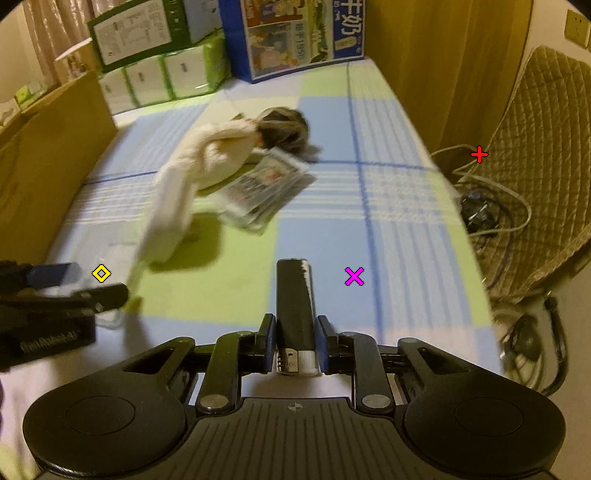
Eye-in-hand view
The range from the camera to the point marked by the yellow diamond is 20.9 centimetres.
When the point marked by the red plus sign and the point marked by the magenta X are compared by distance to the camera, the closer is the point marked by the magenta X.
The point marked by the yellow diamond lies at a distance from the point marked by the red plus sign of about 96.3 centimetres.
